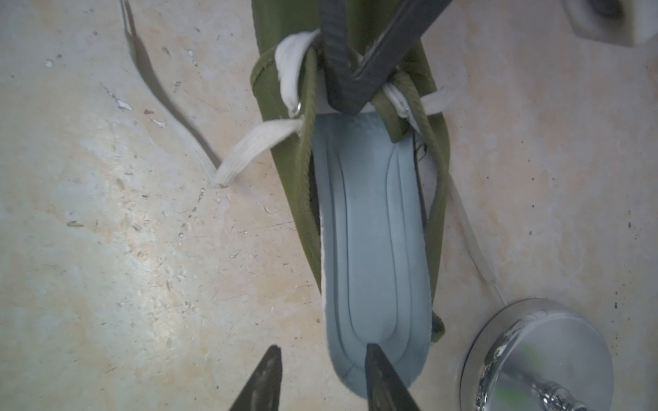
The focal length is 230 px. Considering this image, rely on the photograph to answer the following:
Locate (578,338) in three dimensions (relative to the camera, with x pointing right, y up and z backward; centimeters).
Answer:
(22.4, -10.0, -20.3)

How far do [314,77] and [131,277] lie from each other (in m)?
0.17

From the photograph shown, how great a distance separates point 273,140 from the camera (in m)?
0.11

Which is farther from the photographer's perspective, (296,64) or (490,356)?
(490,356)

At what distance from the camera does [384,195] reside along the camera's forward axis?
0.415 feet

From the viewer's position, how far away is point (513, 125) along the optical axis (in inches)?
8.11

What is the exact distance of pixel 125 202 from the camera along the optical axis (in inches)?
6.00

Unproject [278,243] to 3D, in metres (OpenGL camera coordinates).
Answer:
(-0.035, -0.019, -0.172)

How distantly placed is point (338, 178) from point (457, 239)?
13.8 cm

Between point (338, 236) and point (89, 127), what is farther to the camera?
point (89, 127)

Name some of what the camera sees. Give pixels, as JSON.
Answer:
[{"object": "olive-green canvas shoe", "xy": [296, 178]}]

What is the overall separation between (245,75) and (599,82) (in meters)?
0.33

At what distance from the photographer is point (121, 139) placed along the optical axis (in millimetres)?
151

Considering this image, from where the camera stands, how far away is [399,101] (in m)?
0.11

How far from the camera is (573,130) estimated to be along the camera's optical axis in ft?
0.72

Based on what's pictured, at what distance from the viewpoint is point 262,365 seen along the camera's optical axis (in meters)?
0.08

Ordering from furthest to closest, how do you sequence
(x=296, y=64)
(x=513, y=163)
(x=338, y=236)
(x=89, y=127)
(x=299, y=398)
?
1. (x=513, y=163)
2. (x=299, y=398)
3. (x=89, y=127)
4. (x=338, y=236)
5. (x=296, y=64)

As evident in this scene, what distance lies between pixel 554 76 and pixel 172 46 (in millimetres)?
318
